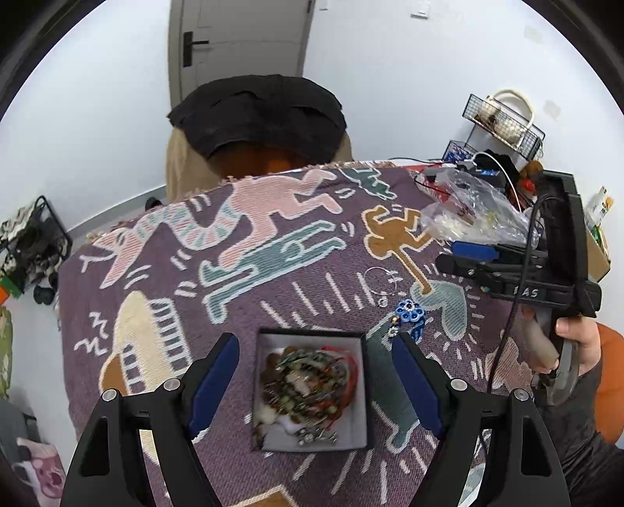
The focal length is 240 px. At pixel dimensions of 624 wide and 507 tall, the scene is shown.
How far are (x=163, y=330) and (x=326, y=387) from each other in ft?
0.662

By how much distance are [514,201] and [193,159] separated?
87.6 cm

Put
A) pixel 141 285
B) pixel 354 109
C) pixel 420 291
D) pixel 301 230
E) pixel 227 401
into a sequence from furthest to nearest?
pixel 354 109 → pixel 301 230 → pixel 420 291 → pixel 141 285 → pixel 227 401

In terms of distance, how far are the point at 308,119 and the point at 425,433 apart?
2.289ft

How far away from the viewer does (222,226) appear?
1.161 feet

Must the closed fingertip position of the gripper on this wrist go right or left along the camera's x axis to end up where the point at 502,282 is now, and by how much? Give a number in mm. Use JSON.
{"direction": "right", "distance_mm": 145}

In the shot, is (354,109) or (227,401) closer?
(227,401)

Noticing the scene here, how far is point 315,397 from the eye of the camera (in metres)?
0.214

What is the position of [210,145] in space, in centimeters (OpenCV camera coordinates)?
(-22.4, -27.2, 43.2)

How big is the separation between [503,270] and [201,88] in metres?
0.690

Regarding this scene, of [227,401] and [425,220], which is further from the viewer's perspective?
[425,220]

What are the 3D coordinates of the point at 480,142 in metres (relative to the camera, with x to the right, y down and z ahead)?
(0.604, -0.469, 0.622)

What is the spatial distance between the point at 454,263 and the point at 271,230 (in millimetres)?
264

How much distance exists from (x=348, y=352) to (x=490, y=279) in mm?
150

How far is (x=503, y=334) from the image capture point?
0.280 m

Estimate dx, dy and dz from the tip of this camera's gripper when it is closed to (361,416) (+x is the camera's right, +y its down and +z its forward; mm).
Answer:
(44, 100, 59)

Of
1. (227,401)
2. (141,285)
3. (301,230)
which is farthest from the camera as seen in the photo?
(301,230)

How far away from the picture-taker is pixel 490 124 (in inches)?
19.14

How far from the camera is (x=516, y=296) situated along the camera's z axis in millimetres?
135

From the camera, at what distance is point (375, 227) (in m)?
0.402

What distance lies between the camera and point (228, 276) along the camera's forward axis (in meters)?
0.304

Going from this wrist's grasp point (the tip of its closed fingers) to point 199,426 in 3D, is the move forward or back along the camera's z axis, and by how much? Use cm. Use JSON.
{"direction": "back", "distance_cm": 6.7}

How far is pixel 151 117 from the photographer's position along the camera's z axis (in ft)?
3.145

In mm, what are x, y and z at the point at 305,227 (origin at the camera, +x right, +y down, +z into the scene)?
(-14, -70, 378)

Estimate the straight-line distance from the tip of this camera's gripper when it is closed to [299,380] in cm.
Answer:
11.8

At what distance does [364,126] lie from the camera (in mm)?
1079

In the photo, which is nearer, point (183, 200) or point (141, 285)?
point (141, 285)
